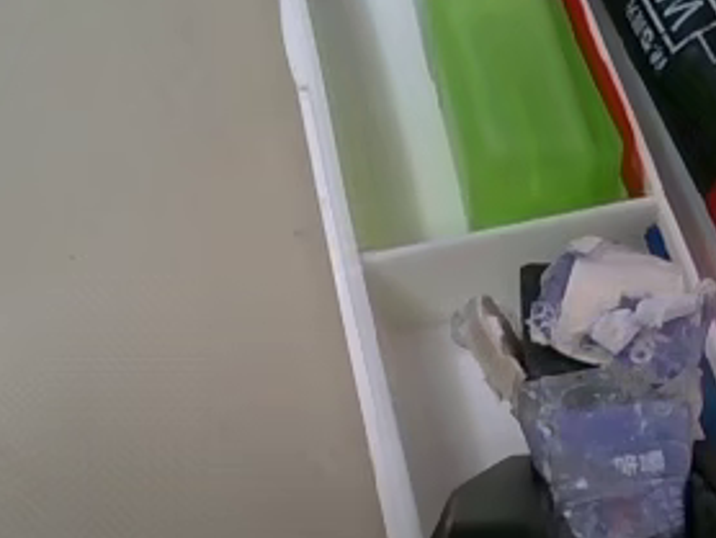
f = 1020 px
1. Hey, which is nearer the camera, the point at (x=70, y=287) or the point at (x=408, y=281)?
point at (x=408, y=281)
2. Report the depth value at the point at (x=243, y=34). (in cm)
16.4
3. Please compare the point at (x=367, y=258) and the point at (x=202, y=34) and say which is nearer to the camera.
point at (x=367, y=258)
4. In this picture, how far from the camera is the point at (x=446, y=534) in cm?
7.8
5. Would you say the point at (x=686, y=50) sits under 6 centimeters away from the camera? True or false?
false
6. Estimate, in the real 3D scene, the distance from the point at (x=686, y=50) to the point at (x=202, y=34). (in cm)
7.5
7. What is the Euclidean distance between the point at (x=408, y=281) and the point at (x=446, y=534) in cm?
4.4
